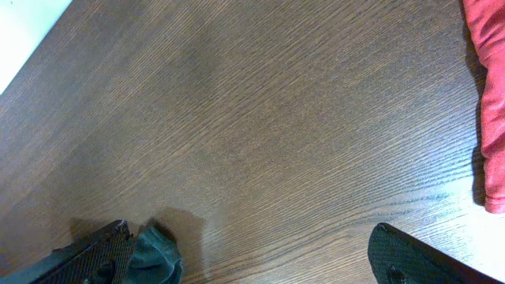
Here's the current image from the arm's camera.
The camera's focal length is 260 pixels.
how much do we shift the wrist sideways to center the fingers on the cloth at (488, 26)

185 millimeters to the right

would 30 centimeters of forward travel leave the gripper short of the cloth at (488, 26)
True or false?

False

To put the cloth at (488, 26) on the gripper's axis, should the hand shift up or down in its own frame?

Up

